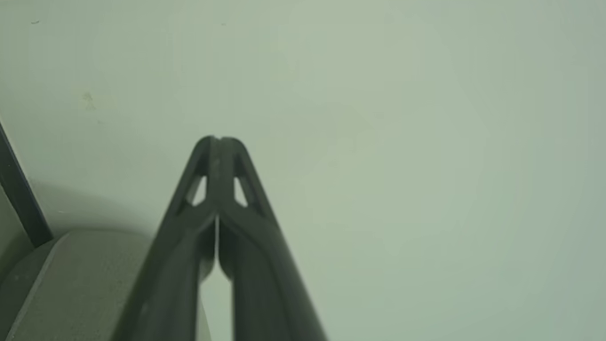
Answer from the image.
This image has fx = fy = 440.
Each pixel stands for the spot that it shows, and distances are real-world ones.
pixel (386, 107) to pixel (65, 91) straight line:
47 centimetres
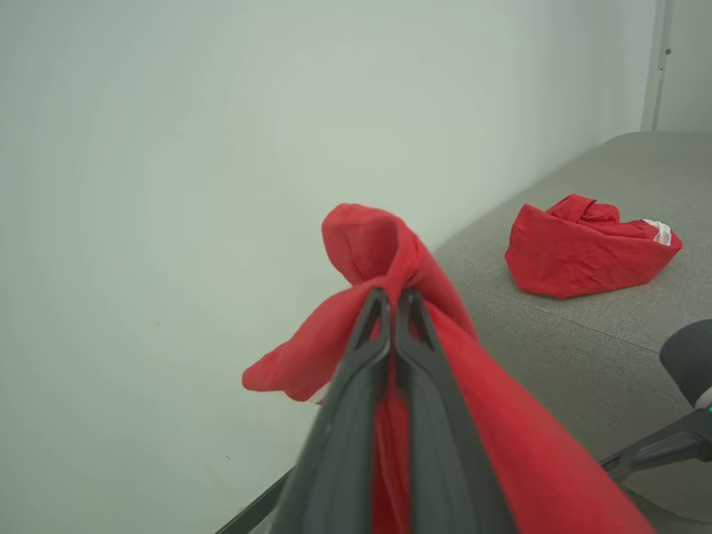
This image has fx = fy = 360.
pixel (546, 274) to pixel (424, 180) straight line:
31 centimetres
